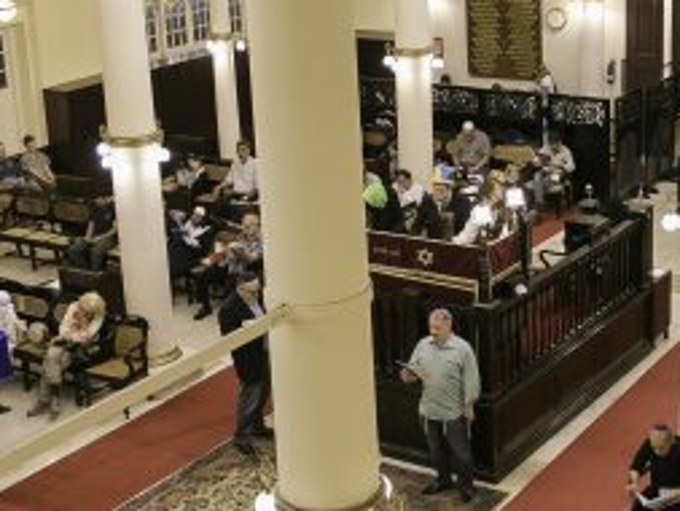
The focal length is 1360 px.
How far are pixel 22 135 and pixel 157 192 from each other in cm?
900

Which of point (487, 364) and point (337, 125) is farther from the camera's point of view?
point (487, 364)

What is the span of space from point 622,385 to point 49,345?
19.1 feet

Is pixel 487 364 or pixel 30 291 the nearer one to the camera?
pixel 487 364

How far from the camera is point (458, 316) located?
478 inches

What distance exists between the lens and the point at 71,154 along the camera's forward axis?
71.8ft

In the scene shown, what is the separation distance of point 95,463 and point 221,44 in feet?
32.3

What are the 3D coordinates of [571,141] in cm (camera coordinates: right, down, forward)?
(348, -172, 2025)

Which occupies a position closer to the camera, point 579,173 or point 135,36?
point 135,36

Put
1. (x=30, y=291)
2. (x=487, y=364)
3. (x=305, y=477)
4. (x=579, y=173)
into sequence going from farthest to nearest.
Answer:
(x=579, y=173)
(x=30, y=291)
(x=487, y=364)
(x=305, y=477)

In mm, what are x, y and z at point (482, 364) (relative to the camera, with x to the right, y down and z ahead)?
(1270, 964, 12089)

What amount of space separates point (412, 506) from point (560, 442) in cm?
178

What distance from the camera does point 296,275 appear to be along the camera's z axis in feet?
20.8

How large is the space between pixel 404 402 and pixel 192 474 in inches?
79.8

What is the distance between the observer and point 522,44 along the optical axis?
76.0 ft

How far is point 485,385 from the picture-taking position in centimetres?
1206

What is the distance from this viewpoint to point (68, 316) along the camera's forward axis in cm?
1410

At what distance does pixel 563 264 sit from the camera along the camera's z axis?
43.0 feet

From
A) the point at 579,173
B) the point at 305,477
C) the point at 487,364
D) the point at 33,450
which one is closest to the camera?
the point at 33,450

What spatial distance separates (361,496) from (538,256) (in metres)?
8.86

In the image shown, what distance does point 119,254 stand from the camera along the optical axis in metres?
15.6

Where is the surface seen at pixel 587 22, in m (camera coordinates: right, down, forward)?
(4.06, -3.81, 22.04)

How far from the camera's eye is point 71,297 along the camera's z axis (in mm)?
15153
